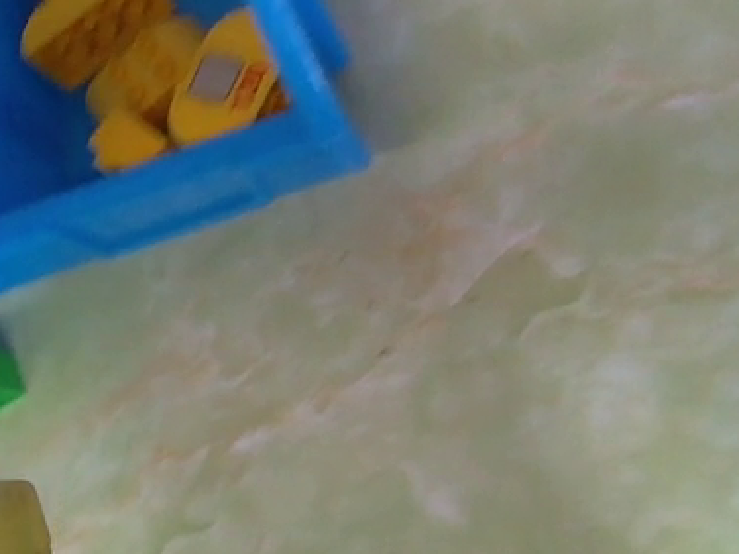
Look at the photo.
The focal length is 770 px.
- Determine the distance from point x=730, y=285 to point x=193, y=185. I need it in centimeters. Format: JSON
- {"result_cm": 18.8}
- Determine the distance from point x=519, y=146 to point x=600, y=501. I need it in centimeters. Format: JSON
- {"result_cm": 13.1}
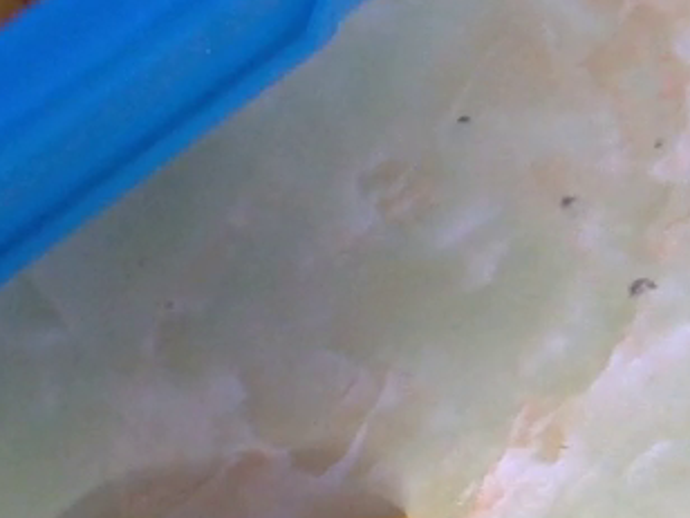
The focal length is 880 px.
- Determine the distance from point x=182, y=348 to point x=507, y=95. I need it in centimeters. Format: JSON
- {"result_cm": 7.0}
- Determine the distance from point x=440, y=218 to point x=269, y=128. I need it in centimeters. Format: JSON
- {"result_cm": 3.3}
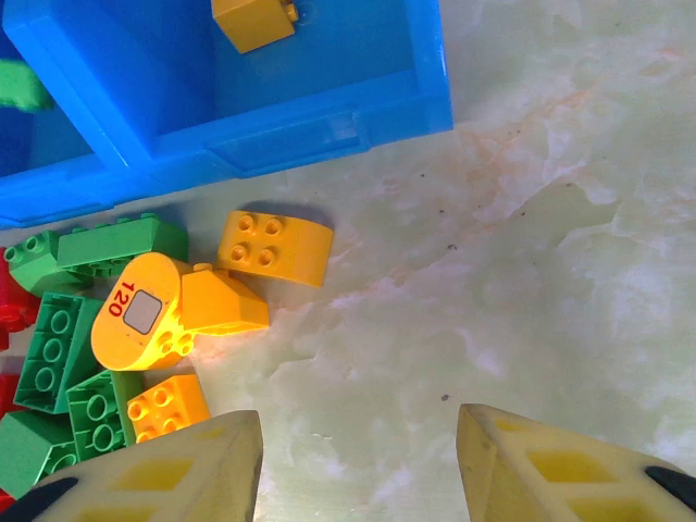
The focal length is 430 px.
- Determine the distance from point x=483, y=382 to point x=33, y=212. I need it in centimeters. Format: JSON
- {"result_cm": 26.6}
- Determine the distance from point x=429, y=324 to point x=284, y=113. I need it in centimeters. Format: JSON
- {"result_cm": 11.9}
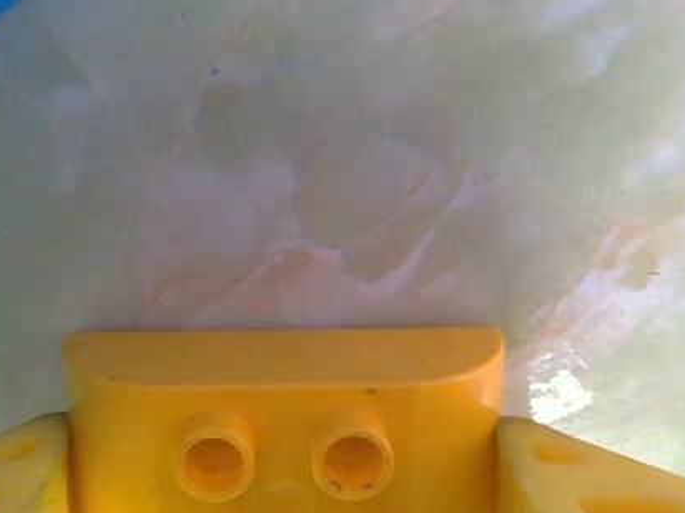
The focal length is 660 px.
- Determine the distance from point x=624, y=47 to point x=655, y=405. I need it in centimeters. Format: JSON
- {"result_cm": 5.5}
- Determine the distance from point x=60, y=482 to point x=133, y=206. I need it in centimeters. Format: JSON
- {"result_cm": 3.8}
